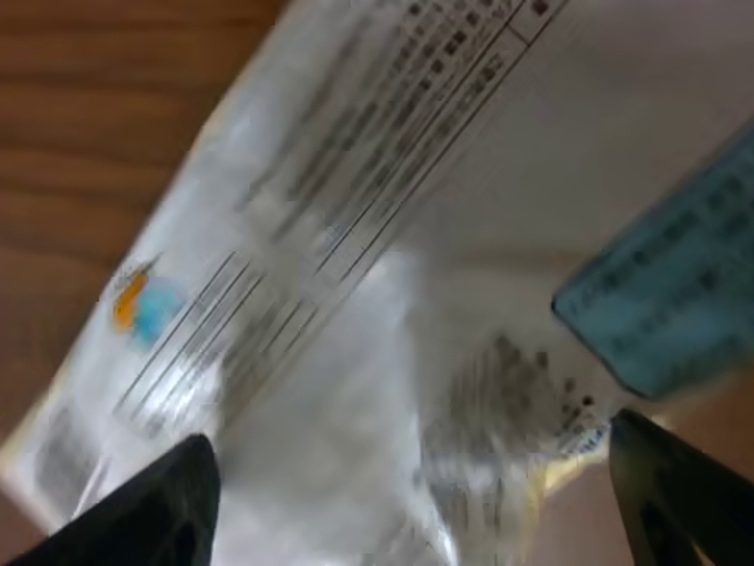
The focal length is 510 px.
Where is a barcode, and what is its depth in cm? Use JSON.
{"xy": [66, 458], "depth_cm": 16.9}
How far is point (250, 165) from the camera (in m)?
0.130
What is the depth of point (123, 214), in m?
0.141
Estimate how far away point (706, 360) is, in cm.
12.7
